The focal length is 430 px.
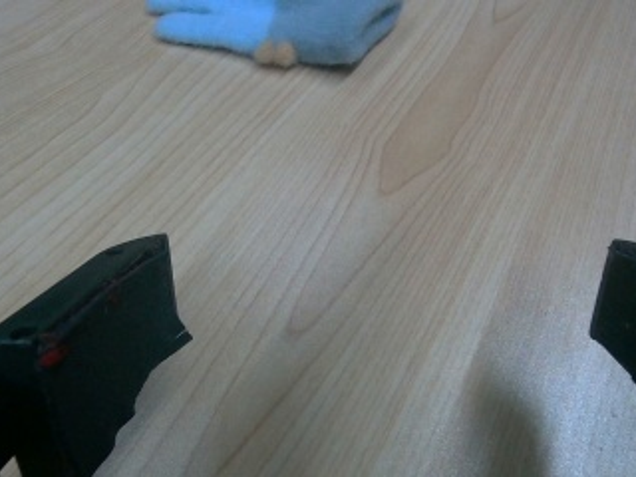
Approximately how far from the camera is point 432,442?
4.07 inches

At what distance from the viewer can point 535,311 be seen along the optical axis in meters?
0.12

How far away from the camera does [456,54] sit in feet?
0.64

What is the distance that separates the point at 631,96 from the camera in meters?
0.17

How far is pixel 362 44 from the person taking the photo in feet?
0.61

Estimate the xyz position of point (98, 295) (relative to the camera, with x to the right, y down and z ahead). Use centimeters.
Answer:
(-3.4, 0.9, 6.9)

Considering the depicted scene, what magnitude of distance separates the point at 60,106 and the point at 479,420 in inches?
7.84

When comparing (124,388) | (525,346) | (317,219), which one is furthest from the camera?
(317,219)

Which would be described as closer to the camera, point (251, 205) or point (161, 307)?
point (161, 307)

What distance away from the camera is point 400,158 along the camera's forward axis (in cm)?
15.9

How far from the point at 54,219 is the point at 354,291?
0.347 feet

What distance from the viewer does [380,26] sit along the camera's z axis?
19.7cm

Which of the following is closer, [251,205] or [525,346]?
[525,346]

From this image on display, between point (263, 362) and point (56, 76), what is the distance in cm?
17.1

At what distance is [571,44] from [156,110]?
191 mm

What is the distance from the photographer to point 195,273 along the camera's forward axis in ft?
0.45

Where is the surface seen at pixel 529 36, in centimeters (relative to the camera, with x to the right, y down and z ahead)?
(10.2, -9.7, 20.1)

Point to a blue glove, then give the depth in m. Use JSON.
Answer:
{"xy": [291, 24], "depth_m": 0.191}
